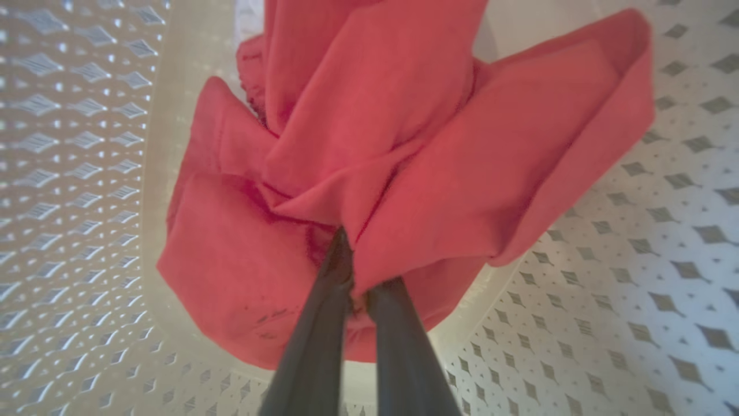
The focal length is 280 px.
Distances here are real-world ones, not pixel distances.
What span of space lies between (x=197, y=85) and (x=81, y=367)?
0.137m

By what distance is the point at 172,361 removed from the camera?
0.161 m

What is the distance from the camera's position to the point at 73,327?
11.3 cm

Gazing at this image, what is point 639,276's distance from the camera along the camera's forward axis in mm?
98

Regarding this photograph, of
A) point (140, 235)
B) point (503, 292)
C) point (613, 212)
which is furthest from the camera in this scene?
point (503, 292)

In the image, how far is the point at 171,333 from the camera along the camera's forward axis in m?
0.162

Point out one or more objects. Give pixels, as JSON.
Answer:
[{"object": "clothing", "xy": [415, 145]}]

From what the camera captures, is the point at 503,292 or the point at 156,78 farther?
the point at 503,292

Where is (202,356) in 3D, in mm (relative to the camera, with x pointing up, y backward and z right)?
(-96, -171, -101)

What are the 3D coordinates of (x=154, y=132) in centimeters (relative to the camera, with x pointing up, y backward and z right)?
(2.8, -11.4, -8.7)

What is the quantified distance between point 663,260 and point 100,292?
222mm

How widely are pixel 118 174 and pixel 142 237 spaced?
0.039 metres

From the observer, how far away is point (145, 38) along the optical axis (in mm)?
92

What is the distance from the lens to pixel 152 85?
0.103 meters

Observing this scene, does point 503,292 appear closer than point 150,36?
No

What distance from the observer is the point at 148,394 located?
0.480ft

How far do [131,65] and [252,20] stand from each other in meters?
0.048

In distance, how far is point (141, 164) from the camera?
0.116 meters
